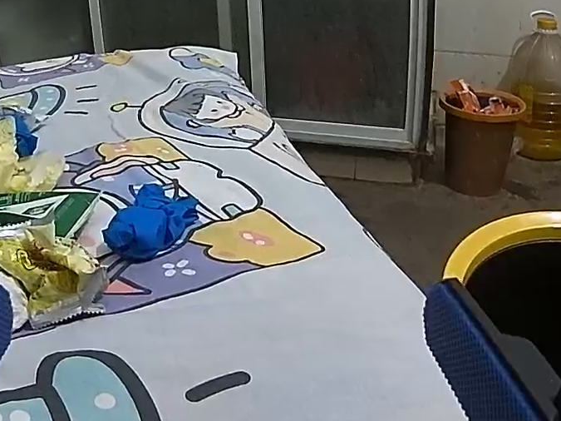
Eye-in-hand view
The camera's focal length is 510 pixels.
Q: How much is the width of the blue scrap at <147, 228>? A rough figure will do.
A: 4 cm
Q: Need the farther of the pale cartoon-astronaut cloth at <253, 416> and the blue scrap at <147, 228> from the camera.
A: the blue scrap
